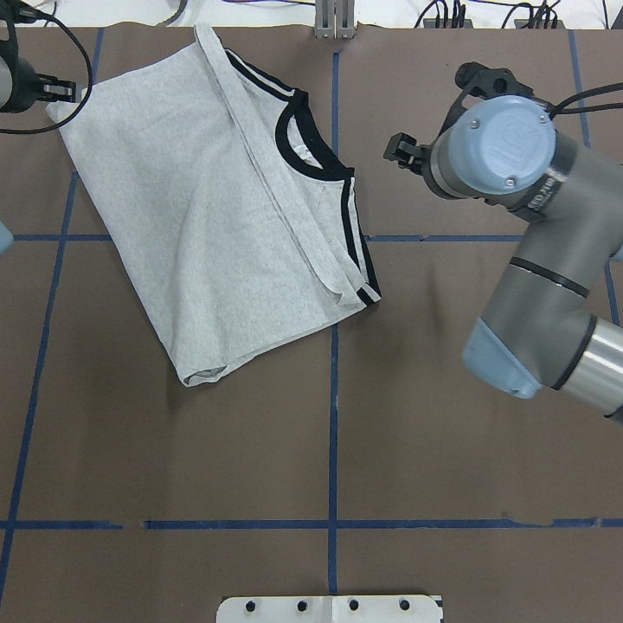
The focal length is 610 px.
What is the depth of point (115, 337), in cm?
83.7
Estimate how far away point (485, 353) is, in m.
0.53
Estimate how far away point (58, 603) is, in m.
0.72
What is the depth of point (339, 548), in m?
0.74
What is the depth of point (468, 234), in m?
0.90
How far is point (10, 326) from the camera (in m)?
0.84
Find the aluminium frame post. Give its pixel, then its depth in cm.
(334, 19), 99.7 cm
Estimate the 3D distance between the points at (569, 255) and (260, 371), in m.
0.46
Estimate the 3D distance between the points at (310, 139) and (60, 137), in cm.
39.0
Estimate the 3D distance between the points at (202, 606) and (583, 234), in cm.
59.5
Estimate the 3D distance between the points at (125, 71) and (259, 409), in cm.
59.5
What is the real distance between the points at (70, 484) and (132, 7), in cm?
92.5
